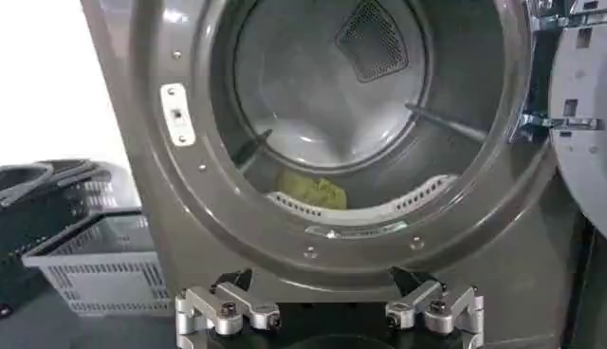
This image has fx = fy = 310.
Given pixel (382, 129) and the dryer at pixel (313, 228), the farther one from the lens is pixel (382, 129).
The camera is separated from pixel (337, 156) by 123 mm.
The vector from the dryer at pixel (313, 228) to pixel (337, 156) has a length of 68 mm.
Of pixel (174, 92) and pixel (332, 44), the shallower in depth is pixel (174, 92).
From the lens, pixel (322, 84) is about 120 mm away.
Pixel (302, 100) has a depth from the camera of 122 mm.
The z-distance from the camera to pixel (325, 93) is 121 mm.
